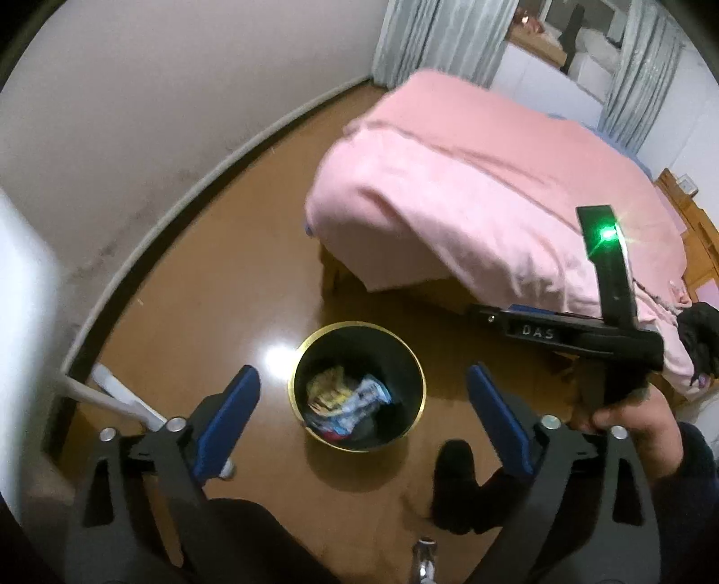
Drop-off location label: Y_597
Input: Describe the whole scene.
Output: This is a bedroom with a bed draped in pink covers, a shiny brown floor and pale curtains by a window. A round dark bin with a gold-coloured rim stands on the floor with some colourful wrappers in it. On the right, a hand holds a black device with a green light, and gripper jaws with blue pads show at the bottom.
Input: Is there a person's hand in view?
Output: Yes, a person's hand is visible on the right side.
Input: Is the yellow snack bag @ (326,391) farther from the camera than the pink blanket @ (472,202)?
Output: yep
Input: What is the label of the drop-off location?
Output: The label is Y_597.
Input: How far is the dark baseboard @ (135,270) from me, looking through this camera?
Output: Around 0.659 meters.
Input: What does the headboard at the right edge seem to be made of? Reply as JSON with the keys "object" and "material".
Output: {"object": "headboard", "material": "wood"}
